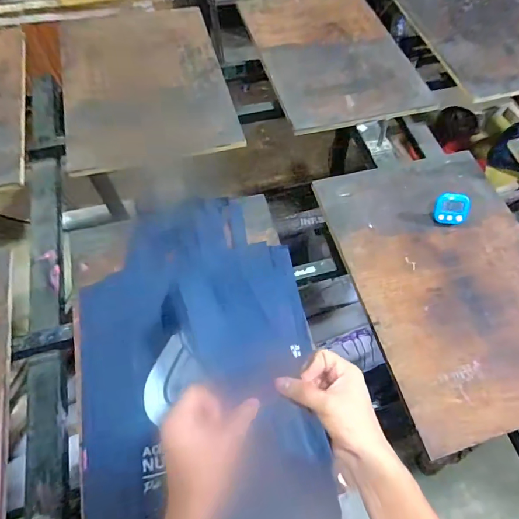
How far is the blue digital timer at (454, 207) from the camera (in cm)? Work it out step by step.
Edges: (433, 209), (471, 209)
Actual size ≈ 7.8 cm
Apparent size = 471 - 433 = 38 px
Focal length ≈ 390 px
Distance from the camera = focal length × actual size / apparent size = 390 × 7.8 / 38 = 80.1 cm
